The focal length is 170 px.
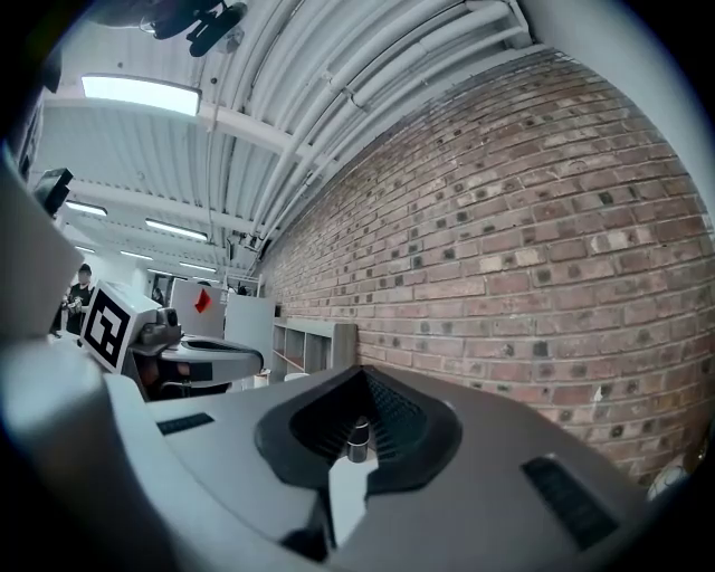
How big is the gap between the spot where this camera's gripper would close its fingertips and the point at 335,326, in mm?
607

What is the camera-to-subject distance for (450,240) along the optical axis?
51.1 cm

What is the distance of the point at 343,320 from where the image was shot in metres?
0.87

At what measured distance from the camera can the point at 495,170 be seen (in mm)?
405

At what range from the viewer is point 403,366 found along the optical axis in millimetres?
566

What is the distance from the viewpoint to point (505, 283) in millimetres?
373

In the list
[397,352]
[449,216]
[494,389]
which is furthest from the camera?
[397,352]

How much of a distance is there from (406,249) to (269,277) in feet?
7.80

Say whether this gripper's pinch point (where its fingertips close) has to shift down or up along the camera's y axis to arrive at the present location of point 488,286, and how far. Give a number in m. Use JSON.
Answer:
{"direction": "up", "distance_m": 0.050}

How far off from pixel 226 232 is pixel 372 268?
11.949ft

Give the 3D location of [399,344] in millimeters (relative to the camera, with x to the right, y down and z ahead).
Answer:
(142, 218, 596)

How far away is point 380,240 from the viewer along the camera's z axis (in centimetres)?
76.1

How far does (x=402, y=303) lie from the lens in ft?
2.03

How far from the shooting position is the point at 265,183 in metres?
1.74

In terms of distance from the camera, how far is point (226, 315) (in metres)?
1.32

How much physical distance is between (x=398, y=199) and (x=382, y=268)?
330 mm

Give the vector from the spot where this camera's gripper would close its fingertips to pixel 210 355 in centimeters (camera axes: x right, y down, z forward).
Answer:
(-13.6, 1.4, 1.7)

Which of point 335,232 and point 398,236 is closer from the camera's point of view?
point 398,236

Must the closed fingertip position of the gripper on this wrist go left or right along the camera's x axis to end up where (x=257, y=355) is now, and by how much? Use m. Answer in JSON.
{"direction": "left", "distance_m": 0.106}

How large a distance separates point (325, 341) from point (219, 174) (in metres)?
2.29

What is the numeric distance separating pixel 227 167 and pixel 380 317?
229.0 centimetres

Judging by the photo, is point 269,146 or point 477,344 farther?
point 269,146

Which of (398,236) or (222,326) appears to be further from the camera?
(222,326)

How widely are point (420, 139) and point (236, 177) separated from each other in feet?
6.90

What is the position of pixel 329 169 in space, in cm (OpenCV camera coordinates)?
(-29.7, -109.2, 139.4)

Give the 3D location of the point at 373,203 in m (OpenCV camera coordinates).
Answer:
(0.068, -0.431, 0.840)

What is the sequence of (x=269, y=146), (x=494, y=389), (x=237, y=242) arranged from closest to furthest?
1. (x=494, y=389)
2. (x=269, y=146)
3. (x=237, y=242)
